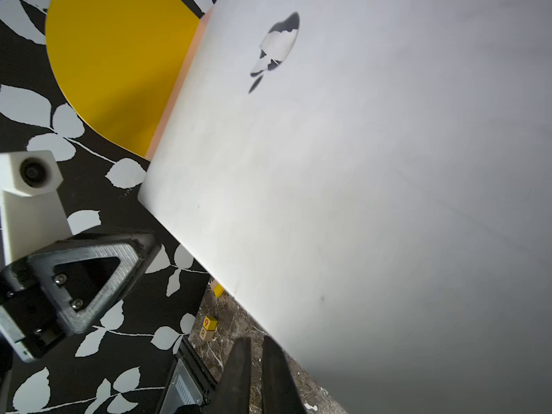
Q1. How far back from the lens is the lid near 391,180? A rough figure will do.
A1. ~6 cm

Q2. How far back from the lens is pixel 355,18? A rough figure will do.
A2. ~9 cm

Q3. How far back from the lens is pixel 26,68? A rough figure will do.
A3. ~42 cm

